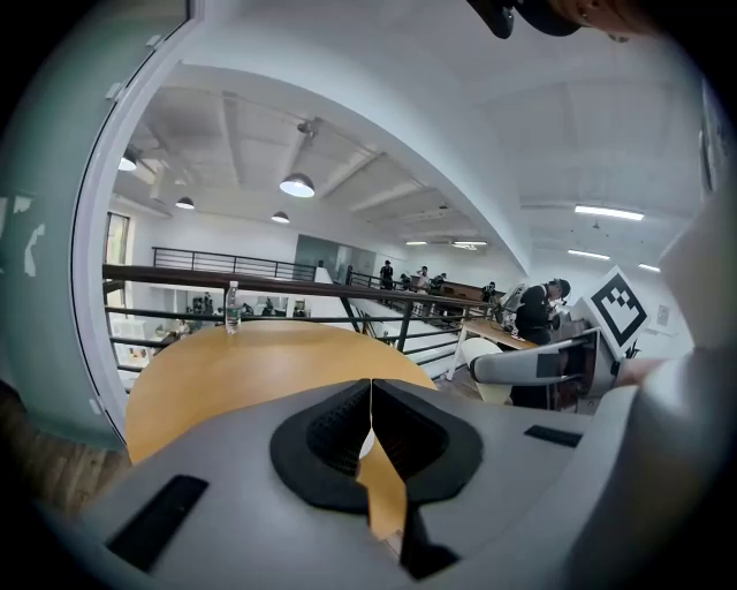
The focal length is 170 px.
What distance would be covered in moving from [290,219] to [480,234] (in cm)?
687.6

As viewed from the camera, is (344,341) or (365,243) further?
(365,243)

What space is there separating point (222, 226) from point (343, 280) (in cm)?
507.8

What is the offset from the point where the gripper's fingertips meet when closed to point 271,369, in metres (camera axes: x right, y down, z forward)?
(-0.326, 0.198, 0.387)

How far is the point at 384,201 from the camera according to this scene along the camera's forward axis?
5.095 metres

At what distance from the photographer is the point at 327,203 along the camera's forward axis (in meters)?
6.412

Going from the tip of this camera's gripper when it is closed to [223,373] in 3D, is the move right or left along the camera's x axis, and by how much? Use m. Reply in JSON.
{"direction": "left", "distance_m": 0.439}

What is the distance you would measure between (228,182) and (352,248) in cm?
530.3

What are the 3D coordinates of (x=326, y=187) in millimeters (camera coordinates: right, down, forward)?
(-1375, -3432, 5081)

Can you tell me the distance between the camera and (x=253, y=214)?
200.43 inches

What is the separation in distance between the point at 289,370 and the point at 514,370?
588 millimetres

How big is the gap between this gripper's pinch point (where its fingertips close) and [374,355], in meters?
0.686

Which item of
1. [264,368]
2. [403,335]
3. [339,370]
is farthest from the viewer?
[403,335]

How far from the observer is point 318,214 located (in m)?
6.343

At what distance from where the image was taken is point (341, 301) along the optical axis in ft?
16.480

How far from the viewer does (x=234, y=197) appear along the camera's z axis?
4.561 m

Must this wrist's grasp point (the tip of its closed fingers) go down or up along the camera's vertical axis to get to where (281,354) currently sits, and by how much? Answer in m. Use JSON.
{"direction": "down", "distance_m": 0.181}

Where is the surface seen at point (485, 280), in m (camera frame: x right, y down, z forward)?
(4.236, -0.433, 5.627)

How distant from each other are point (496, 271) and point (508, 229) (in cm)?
323.4

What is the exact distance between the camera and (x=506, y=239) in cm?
269.9

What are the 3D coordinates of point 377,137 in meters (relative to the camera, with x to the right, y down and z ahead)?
(0.067, -1.231, 1.110)

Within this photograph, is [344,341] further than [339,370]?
Yes

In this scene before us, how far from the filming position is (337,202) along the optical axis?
6.219 meters

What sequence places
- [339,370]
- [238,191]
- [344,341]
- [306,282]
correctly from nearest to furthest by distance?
[339,370]
[344,341]
[306,282]
[238,191]

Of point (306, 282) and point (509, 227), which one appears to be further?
point (509, 227)

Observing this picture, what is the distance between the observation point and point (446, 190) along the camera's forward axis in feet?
5.567

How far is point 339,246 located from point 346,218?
3.969 ft
